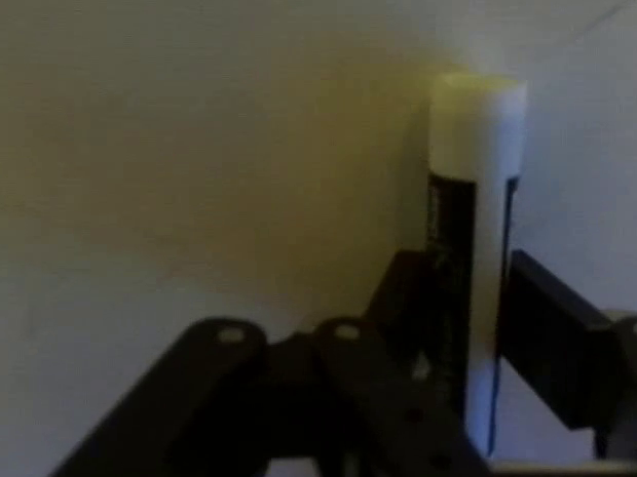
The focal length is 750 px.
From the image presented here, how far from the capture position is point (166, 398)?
0.357ft

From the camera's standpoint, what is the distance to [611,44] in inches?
6.11

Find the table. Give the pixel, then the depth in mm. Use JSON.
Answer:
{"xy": [75, 24], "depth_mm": 149}

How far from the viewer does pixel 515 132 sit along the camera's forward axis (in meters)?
0.143

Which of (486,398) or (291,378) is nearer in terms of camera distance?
(291,378)

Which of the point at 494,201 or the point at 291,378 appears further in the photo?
the point at 494,201

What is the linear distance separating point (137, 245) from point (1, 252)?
0.030 m

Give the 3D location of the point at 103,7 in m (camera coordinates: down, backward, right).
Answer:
(-0.046, -0.148, -0.043)

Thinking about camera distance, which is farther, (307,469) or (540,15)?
(540,15)

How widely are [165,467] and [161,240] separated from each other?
7.9cm

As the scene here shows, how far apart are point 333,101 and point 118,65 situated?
0.147 feet

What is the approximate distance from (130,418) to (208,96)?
0.074m

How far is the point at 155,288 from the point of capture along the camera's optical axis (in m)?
0.172

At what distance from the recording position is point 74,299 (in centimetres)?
17.2

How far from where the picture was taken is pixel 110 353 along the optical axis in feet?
0.583

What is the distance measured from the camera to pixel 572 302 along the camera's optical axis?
13.8 cm

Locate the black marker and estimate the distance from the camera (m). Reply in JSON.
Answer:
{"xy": [470, 227], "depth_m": 0.147}

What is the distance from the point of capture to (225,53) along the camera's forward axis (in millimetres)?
153

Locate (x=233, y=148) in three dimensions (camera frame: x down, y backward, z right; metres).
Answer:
(-0.019, -0.160, -0.018)
